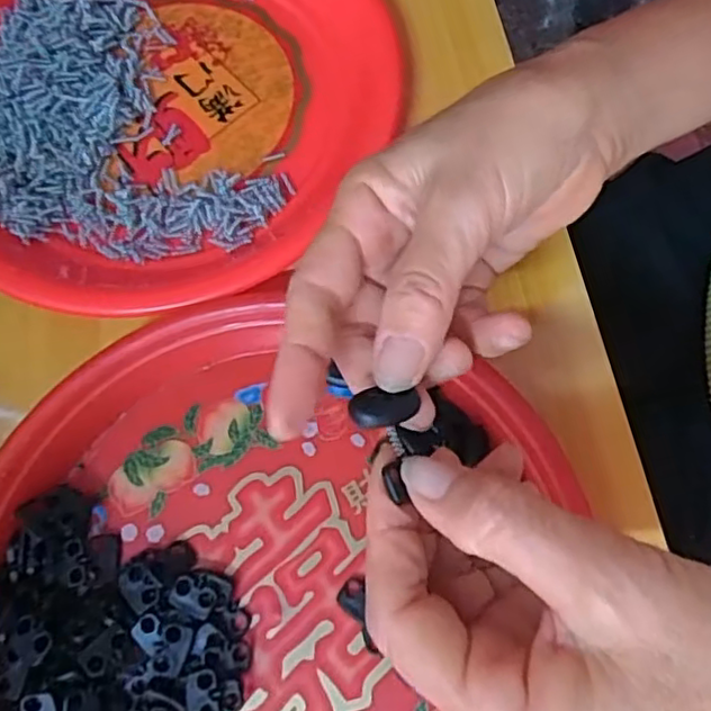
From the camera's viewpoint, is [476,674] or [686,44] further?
[686,44]

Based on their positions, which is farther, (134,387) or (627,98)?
(134,387)

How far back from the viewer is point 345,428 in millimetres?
303

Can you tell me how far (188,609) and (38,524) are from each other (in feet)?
0.223

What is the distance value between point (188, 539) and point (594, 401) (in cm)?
17.7

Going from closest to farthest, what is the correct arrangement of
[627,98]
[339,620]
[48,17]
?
[627,98], [339,620], [48,17]

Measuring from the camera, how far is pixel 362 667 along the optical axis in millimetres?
279

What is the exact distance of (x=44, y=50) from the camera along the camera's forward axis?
34.8 centimetres

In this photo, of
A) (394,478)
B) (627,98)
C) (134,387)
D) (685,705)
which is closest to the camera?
(685,705)

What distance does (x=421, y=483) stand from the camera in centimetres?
19.8

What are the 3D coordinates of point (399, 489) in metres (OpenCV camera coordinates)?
(0.013, 0.037, 0.202)

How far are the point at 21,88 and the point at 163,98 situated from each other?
65 millimetres

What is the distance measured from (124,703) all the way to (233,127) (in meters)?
0.251

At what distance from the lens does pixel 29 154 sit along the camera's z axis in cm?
33.4

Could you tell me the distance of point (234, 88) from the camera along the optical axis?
352mm

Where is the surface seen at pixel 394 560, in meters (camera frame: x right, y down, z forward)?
(0.011, 0.054, 0.193)

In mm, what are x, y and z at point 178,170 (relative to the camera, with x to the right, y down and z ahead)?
(-85, -90, 340)

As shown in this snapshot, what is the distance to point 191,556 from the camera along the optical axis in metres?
0.296

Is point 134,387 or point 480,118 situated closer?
point 480,118

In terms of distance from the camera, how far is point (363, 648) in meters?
0.280

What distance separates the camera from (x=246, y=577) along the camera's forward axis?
0.956 feet

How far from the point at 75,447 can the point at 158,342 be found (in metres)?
0.060

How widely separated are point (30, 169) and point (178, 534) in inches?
7.16
